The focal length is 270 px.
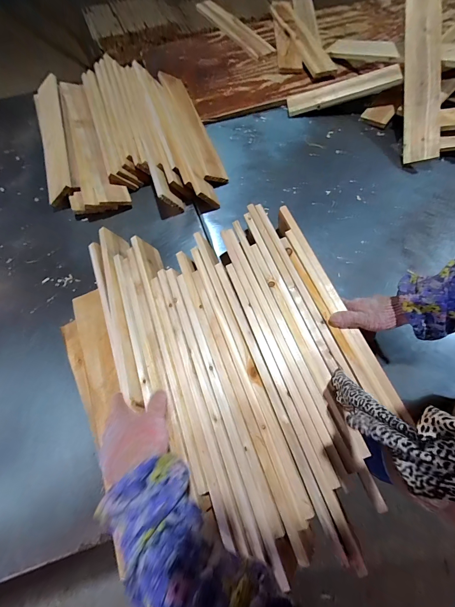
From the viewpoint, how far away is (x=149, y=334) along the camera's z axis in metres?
0.496

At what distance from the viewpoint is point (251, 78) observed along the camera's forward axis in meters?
0.914

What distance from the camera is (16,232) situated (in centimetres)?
69.2

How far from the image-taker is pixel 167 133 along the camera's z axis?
0.714 meters

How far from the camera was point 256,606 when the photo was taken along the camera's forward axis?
0.223 metres

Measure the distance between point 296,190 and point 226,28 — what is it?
83.3cm

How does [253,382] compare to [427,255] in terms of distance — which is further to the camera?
[427,255]

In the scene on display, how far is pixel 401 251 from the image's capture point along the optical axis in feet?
2.105

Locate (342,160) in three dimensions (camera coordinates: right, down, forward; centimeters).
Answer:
(32.3, -40.5, 76.8)

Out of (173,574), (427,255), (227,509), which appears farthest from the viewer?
(427,255)

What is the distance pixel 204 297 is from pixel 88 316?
24.0 centimetres

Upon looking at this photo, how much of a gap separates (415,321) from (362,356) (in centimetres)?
9.8

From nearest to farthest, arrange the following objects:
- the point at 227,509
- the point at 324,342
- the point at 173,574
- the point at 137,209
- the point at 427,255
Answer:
the point at 173,574, the point at 227,509, the point at 324,342, the point at 427,255, the point at 137,209

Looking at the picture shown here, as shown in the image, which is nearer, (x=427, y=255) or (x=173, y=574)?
(x=173, y=574)

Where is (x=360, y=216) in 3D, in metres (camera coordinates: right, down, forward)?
(0.335, -0.220, 0.686)

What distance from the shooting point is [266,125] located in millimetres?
828

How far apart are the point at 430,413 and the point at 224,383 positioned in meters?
0.286

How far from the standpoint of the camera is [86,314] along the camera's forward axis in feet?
1.808

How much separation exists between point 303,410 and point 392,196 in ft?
1.991

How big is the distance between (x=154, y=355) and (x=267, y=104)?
2.846 feet

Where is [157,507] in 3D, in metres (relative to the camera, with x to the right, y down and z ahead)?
(-0.073, 0.213, 0.285)

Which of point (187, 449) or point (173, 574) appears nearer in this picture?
point (173, 574)

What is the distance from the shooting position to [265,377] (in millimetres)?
453
